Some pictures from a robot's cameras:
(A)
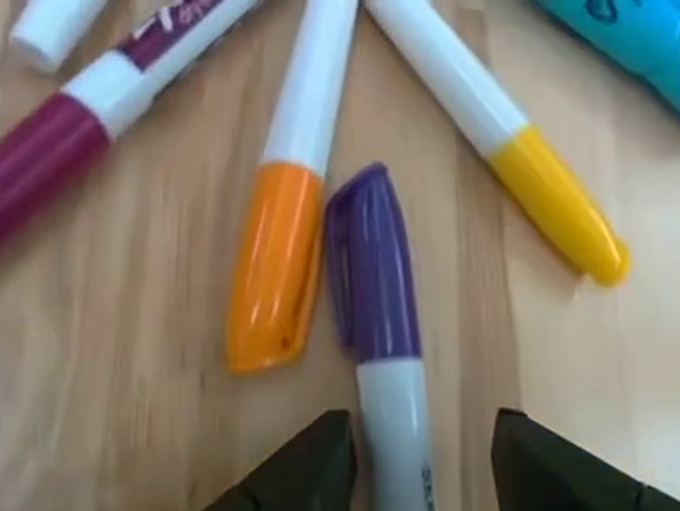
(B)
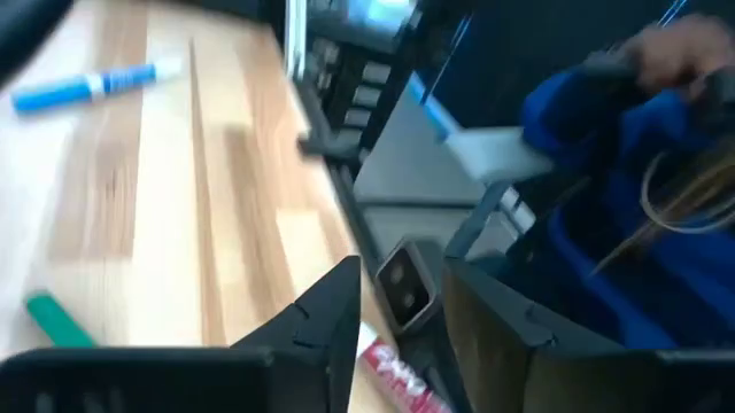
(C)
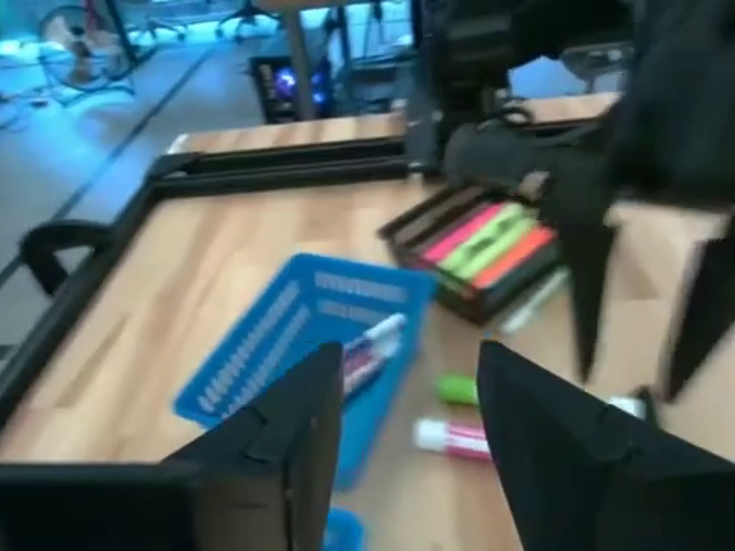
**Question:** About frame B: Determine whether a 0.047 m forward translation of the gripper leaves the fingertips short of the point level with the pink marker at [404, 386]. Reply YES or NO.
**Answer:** YES

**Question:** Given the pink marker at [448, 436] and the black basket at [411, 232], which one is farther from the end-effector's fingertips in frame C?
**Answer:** the black basket

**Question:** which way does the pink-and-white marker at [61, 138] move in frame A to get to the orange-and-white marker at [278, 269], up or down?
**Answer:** down

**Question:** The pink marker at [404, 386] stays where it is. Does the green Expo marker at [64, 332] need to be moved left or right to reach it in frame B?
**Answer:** right

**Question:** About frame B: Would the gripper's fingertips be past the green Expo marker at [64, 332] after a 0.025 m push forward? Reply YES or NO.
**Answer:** NO

